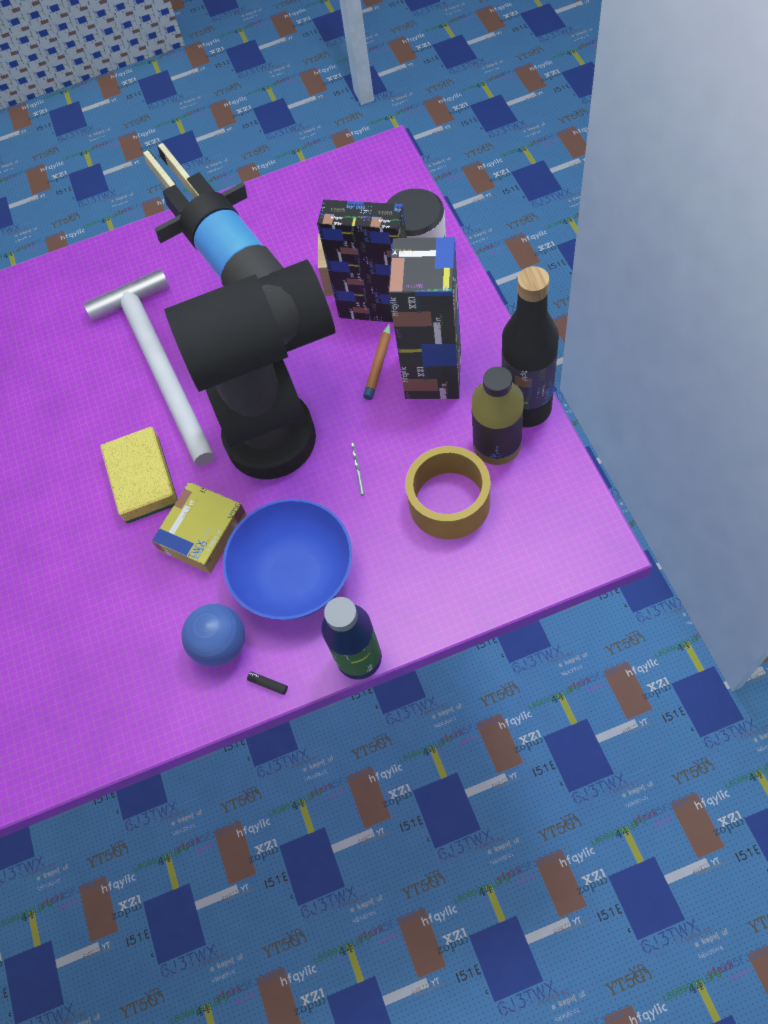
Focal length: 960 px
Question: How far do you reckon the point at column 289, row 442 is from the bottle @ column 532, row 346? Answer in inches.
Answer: 11.9 inches

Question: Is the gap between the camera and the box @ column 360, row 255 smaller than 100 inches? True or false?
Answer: True

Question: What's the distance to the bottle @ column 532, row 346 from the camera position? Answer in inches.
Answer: 39.2 inches

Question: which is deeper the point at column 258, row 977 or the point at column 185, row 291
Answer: The point at column 258, row 977

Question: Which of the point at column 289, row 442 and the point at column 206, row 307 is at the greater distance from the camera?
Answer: The point at column 289, row 442

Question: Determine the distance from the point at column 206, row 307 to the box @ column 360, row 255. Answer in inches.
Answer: 11.8 inches

